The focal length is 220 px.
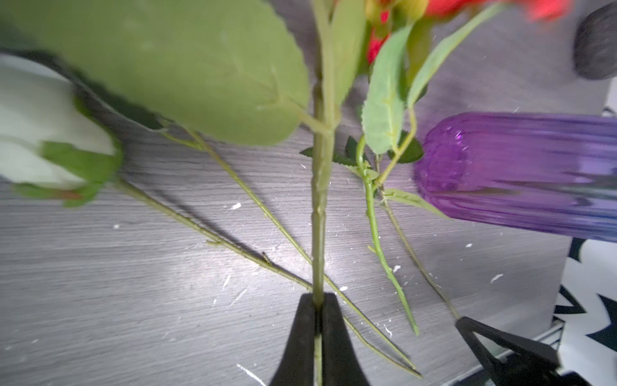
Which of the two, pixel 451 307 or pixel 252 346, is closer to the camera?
pixel 252 346

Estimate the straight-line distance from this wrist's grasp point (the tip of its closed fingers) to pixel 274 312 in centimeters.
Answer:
12.4

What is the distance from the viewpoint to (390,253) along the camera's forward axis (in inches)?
9.76

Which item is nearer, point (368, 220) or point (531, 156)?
point (531, 156)

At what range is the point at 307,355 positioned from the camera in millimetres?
61

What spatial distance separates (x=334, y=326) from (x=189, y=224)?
12.1cm

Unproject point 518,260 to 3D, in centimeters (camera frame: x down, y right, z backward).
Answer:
(12.6, 36.0, -38.4)

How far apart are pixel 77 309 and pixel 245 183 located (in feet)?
0.418

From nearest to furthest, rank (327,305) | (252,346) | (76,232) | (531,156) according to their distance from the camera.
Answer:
(327,305) → (76,232) → (531,156) → (252,346)

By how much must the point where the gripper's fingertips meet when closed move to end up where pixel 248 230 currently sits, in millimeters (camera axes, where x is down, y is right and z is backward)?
(-16, -55, -81)

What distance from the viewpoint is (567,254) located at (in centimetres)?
47.7

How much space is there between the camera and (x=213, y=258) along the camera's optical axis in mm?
167

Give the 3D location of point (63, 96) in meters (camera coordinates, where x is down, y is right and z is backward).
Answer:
(-0.038, -0.118, -0.100)

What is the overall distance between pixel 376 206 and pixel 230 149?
152mm

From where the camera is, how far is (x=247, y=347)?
7.52 inches

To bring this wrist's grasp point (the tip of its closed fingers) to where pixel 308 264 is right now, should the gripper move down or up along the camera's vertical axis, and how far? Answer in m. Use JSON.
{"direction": "down", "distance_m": 0.020}

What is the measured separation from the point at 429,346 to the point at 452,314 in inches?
2.24

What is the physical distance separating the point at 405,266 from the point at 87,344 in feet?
0.935

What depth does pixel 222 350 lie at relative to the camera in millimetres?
182

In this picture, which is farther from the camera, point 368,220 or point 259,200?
point 368,220

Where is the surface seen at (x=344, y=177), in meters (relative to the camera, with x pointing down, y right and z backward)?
(-0.007, 0.027, -0.206)

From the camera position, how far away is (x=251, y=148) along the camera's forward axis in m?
0.166

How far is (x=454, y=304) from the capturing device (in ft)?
1.045

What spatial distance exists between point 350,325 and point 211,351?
0.137 meters

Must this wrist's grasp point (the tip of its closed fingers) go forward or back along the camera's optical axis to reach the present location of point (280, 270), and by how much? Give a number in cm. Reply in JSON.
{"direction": "forward", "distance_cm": 9.8}

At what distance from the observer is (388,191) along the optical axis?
0.759ft

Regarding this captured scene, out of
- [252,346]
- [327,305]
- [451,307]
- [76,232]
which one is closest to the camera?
[327,305]
